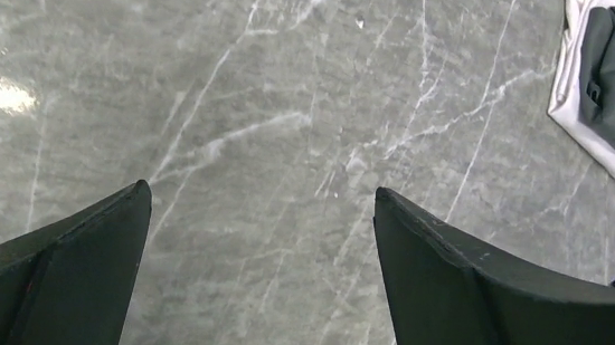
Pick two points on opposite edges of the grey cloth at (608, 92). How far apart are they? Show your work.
True size ≈ 18.6 cm
Opposite edges: (608, 8), (608, 142)
Size in pixels = 142 - 8 = 134 px
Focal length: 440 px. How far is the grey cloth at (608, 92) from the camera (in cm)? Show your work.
Distance from the camera = focal length · true size / size in pixels = 440 · 18.6 / 134 = 61.1 cm
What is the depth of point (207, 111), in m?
0.318
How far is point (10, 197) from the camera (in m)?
0.251
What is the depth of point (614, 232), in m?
0.683
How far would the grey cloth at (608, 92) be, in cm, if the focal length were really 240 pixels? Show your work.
Distance from the camera = focal length · true size / size in pixels = 240 · 18.6 / 134 = 33.3 cm
